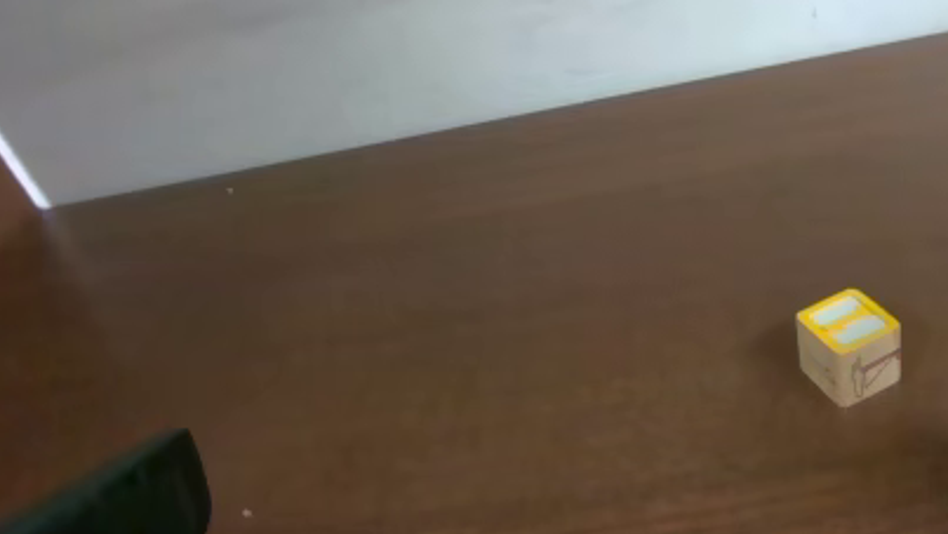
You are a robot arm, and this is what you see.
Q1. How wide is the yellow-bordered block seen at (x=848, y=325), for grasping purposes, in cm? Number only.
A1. 4.4

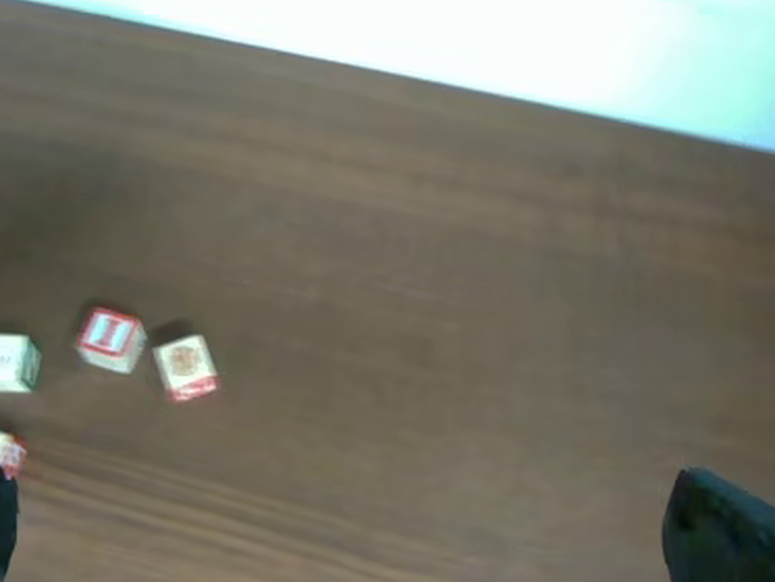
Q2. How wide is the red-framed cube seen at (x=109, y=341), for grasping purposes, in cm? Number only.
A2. 4.0

